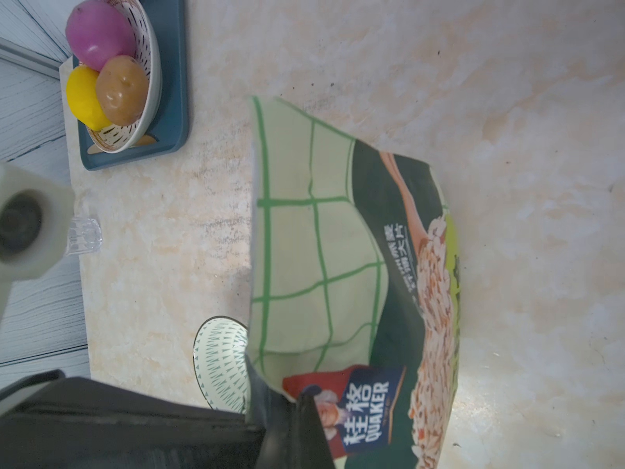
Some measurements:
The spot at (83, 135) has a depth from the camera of 19 inches.
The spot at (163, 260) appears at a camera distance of 17 inches.
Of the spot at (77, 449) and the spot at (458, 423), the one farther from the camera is the spot at (458, 423).
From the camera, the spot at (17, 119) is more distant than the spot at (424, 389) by 15 inches.
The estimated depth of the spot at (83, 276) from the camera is 22 inches.
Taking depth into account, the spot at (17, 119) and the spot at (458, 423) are 34 inches apart.
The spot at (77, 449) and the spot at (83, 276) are 26 inches apart.
